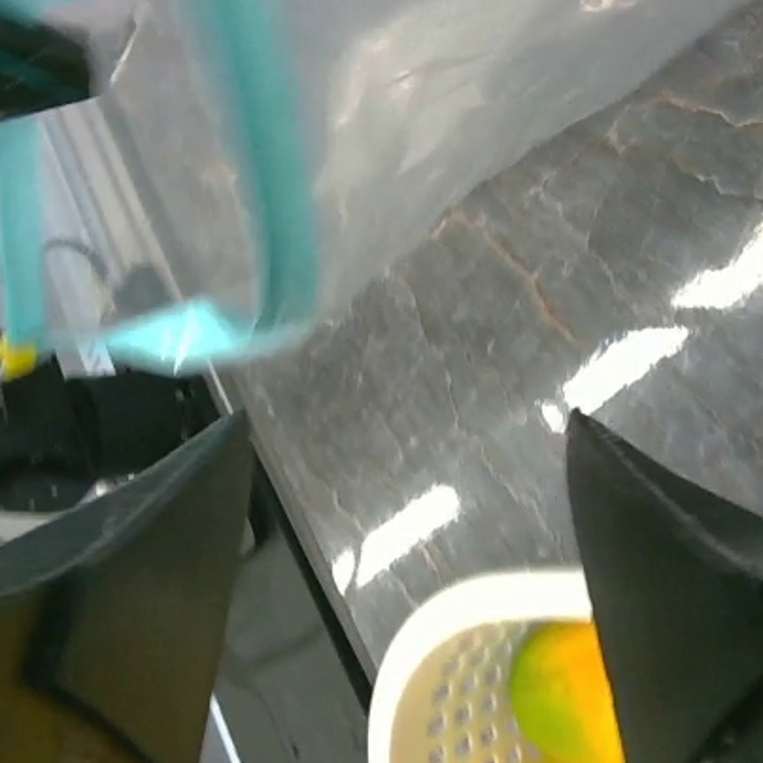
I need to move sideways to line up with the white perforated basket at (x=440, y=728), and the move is 10 millimetres right.
